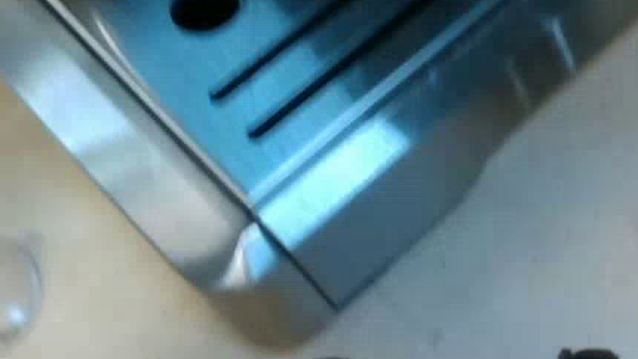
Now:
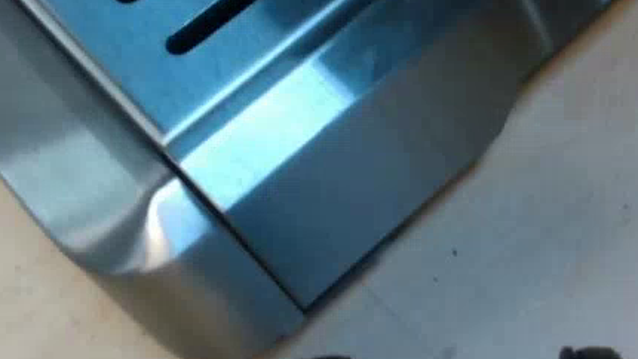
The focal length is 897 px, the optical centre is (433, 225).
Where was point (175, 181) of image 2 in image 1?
[255, 227]
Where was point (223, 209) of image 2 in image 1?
[287, 247]
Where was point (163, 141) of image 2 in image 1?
[247, 199]
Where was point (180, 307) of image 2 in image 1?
[255, 311]
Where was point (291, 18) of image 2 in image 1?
[331, 112]
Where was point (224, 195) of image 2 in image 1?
[288, 237]
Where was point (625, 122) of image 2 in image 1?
[569, 166]
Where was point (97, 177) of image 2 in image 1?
[201, 225]
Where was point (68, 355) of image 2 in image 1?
[161, 338]
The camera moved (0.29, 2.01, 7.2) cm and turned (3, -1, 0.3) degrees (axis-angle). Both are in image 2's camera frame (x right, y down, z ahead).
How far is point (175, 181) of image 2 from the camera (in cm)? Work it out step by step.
Match in image 1: (255, 227)
Lens distortion: small
With the camera's turn undone = (255, 227) rotated by (-3, 1, -0.3) degrees = (271, 275)
Disparity in x = 271 − 175 = 96 px
Pixels from centre = 271 − 433 = -162 px
Depth = (focal length × move right − pixels from centre × move ahead) / disparity = (897 × 0.29 − (-162) × 7.2) / 96 = (260.13 − (-1166.4)) / 96 = 1426.53 / 96 = 14.9 cm
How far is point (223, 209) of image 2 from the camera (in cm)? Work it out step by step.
Match in image 1: (287, 247)
Lens distortion: small
With the camera's turn undone = (287, 247) rotated by (-3, 1, -0.3) degrees = (303, 295)
Disparity in y = 295 − 209 = 86 px
Pixels from centre = 295 − 225 = 70 px
Depth = (focal length × move down − pixels from centre × move ahead) / disparity = (897 × 2.01 − 70 × 7.2) / 86 = (1802.97 − 504) / 86 = 1298.97 / 86 = 15.1 cm
